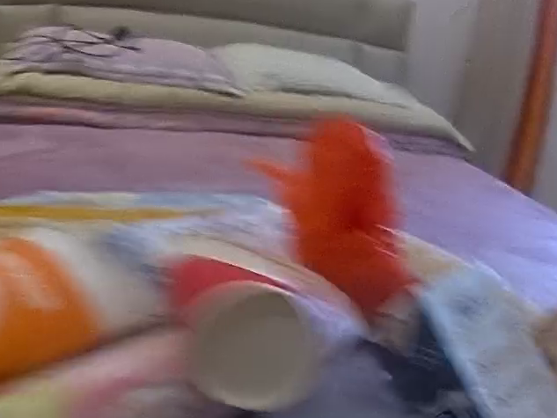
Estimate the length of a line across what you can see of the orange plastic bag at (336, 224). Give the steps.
Physical span ≈ 5.5 cm
Edges: (295, 244), (393, 197)
Span in the image = √((393 − 295)² + (244 − 197)²) = 109 px
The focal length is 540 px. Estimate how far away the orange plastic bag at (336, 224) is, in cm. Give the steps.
Distance from the camera = focal length × physical span / span in the image = 540 × 5.5 / 109 = 27.2 cm
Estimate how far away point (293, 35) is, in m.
2.17
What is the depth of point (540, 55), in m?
2.03
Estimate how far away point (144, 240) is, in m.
0.27
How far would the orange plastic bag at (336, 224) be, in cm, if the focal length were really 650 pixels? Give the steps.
Distance from the camera = focal length × physical span / span in the image = 650 × 5.5 / 109 = 32.8 cm
